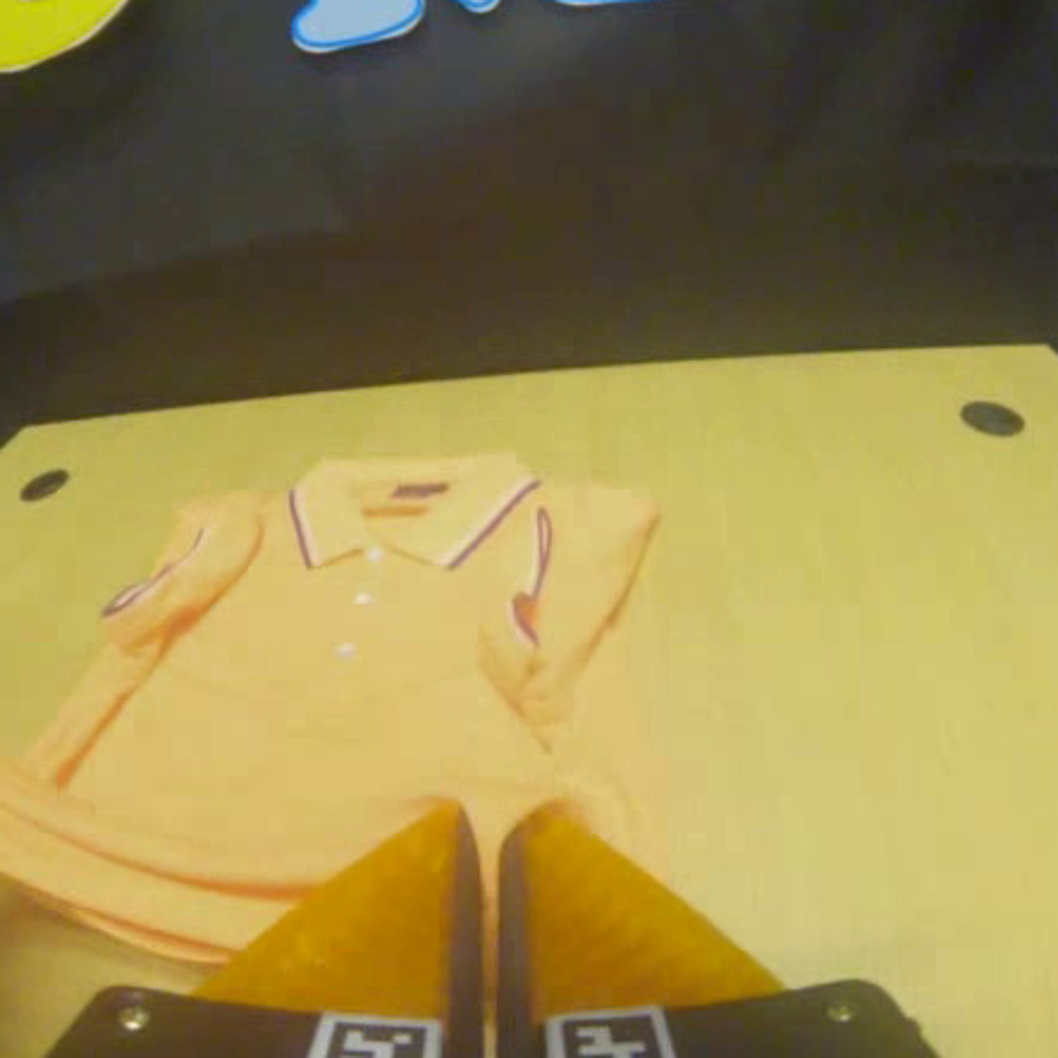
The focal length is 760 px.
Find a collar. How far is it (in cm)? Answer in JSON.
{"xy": [471, 490], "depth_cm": 50.3}
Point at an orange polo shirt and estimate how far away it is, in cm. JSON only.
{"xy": [366, 617], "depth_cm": 42.3}
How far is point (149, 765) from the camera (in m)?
0.34
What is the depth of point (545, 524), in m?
0.45
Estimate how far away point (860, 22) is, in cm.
42.4
